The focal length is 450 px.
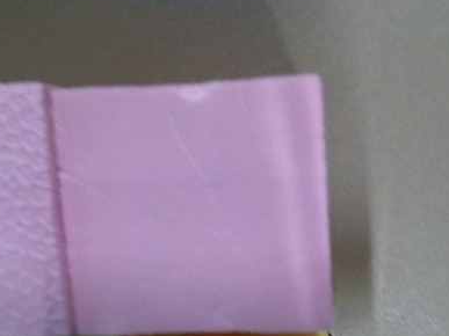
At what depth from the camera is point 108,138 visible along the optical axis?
0.106 meters

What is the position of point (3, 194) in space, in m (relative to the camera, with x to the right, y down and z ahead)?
(-0.050, 0.006, 0.106)

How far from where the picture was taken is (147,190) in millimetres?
105

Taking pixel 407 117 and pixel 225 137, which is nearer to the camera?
pixel 225 137

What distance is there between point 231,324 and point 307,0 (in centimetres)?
11.2

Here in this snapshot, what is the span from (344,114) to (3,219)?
4.34 inches

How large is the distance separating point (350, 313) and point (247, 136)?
9.4cm

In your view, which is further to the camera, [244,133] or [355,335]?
[355,335]

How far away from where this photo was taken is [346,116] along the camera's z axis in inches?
6.18

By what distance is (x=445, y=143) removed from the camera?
15.3cm

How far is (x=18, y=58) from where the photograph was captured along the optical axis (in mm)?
172

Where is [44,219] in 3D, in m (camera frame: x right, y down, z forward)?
(-0.041, 0.012, 0.105)

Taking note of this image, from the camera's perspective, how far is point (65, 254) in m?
0.107

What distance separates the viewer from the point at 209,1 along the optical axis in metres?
0.161

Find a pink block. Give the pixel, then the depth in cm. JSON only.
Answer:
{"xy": [191, 209], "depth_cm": 10.4}

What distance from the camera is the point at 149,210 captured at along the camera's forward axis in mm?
105
